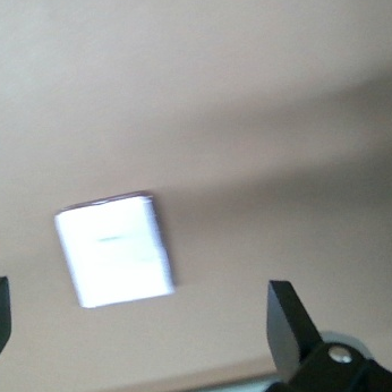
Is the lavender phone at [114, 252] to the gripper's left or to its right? left
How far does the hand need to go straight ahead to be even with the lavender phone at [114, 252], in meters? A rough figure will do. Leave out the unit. 0.19
